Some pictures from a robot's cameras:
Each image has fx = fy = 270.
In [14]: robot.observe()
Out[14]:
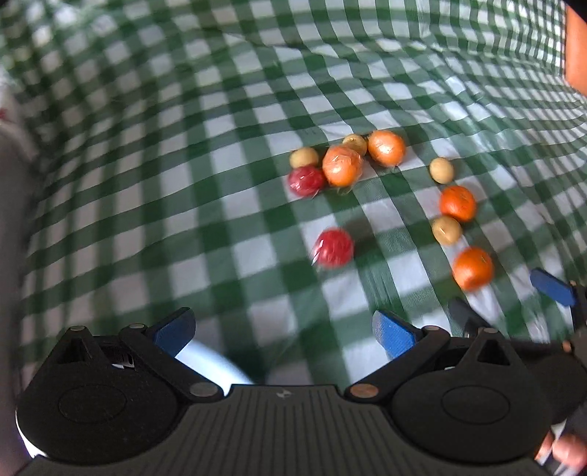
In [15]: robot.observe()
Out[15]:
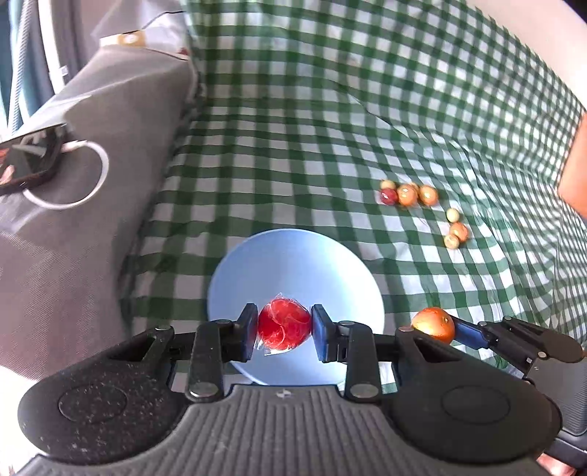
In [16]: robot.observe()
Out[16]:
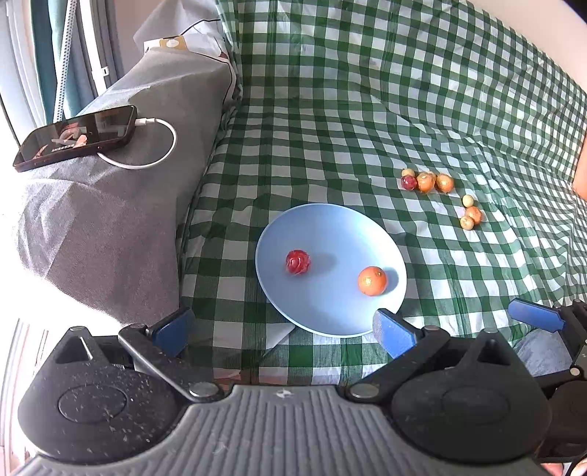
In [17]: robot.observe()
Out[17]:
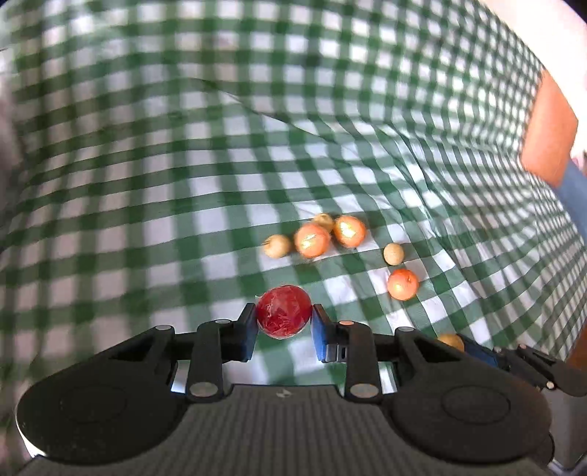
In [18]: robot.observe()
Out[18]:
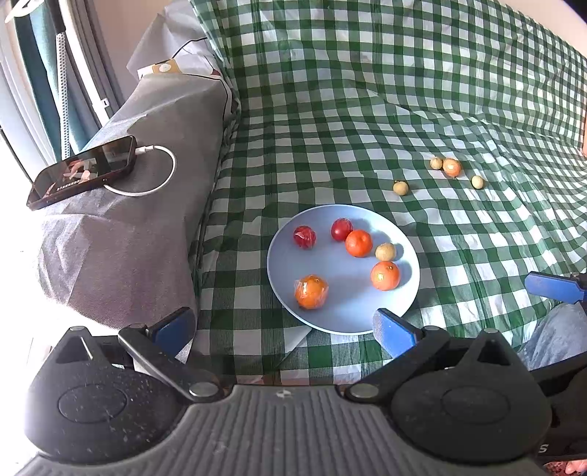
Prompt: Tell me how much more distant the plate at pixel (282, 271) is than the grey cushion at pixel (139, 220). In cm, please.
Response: Around 8.5 cm

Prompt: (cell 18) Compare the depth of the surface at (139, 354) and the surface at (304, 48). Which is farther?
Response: The surface at (304, 48)

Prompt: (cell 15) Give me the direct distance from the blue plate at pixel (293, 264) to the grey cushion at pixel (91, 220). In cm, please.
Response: Around 23.2 cm

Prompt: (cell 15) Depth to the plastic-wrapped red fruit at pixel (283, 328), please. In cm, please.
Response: Around 13.5 cm

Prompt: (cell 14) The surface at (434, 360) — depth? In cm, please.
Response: Around 7.4 cm

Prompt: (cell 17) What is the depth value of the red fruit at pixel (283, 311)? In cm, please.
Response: Around 13.2 cm

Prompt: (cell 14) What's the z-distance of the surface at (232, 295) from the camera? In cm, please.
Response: Around 21.3 cm

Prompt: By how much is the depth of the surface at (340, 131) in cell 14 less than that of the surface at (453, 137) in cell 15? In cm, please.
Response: 34.0 cm

